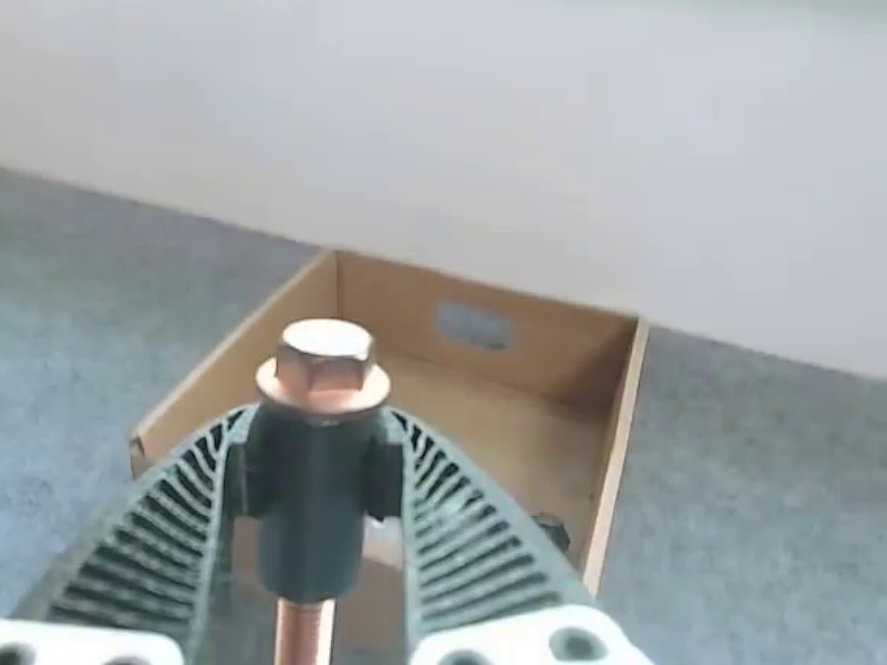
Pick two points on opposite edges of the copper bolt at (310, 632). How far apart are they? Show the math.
Physical span ≈ 1.0 cm
Edges: (277, 630), (331, 634)
Apparent span = √((331 - 277)² + (634 - 630)²) = 54 px
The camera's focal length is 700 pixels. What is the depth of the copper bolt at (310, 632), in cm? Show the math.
Distance from the camera = focal length × physical span / apparent span = 700 × 1.0 / 54 = 13.0 cm
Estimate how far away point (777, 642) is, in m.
0.29
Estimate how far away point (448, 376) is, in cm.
43.6
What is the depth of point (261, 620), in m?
0.28
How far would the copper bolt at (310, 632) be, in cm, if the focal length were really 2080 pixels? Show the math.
Distance from the camera = focal length × physical span / apparent span = 2080 × 1.0 / 54 = 38.5 cm
